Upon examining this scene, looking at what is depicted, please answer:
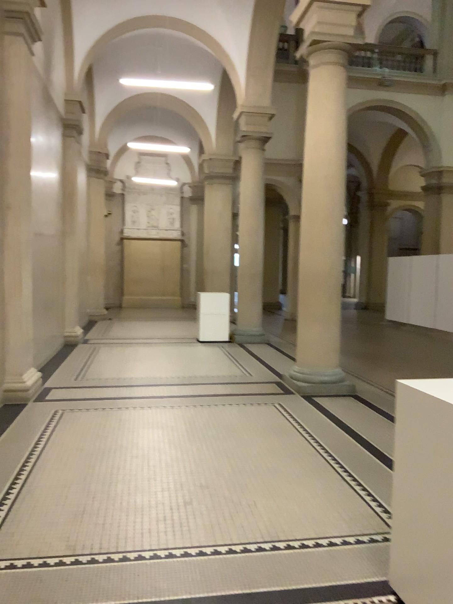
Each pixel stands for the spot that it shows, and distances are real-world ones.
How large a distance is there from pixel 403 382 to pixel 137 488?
1987mm

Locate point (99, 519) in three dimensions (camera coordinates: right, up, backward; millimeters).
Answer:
(-753, -1284, -2963)

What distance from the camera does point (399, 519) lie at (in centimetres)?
225

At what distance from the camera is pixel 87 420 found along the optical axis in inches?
189

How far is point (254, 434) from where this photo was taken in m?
4.52

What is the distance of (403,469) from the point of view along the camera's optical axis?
223 cm

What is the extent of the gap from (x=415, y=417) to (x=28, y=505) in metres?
2.39

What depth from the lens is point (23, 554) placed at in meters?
2.60

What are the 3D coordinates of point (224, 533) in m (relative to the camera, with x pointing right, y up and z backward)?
(-0.02, -1.30, -2.83)

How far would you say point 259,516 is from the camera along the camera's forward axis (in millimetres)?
3023

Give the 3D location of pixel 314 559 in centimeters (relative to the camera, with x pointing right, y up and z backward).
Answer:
(44, -133, -260)

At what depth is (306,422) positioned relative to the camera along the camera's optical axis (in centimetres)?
485

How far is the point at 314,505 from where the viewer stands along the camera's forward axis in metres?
3.19

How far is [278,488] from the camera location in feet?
11.2
